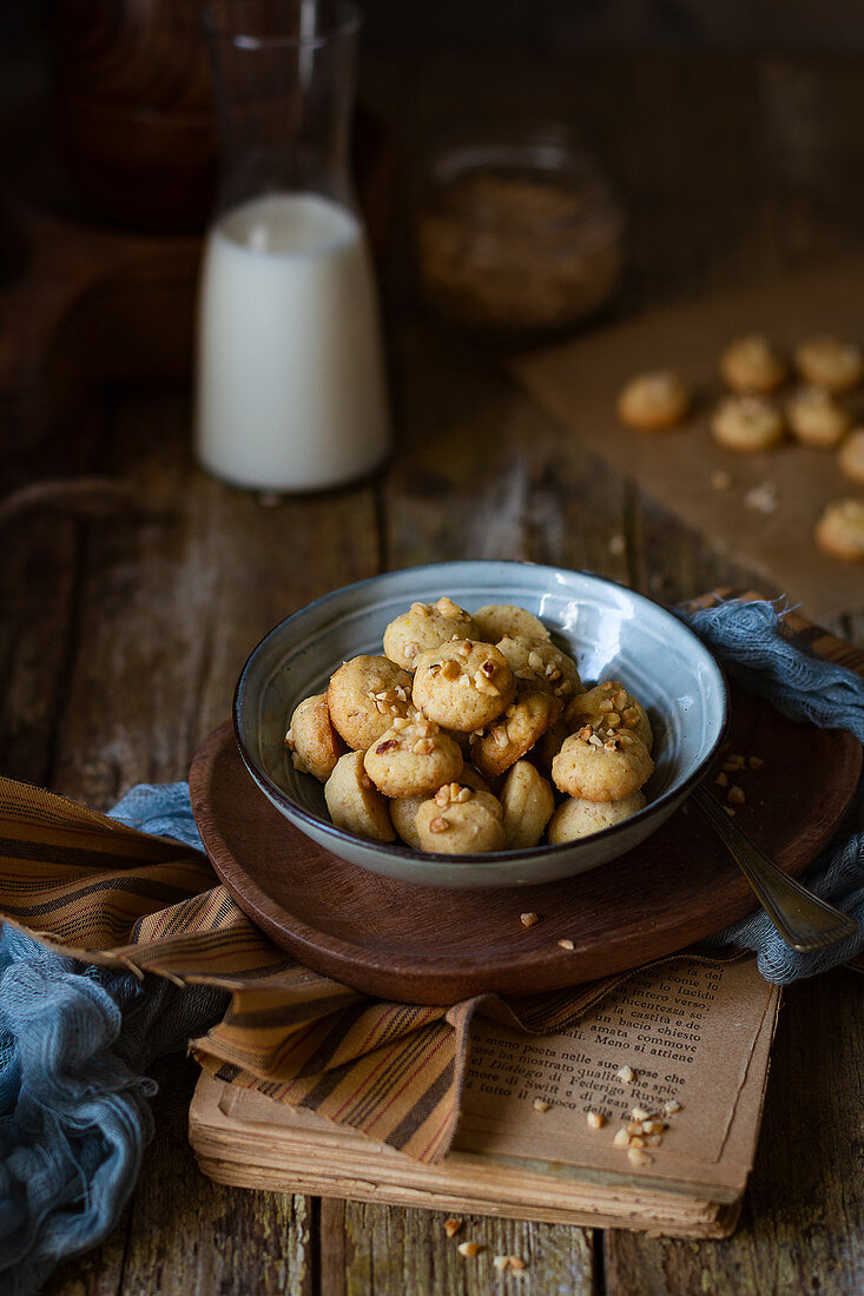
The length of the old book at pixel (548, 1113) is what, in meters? 0.164 meters
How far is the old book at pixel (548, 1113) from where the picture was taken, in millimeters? 587 millimeters
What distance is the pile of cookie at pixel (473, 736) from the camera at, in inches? 24.4 inches
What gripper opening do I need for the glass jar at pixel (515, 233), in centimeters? 10.7 centimeters
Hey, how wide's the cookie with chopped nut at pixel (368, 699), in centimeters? 2.8 centimeters
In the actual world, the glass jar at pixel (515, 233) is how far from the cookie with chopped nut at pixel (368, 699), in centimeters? 43.0 centimeters
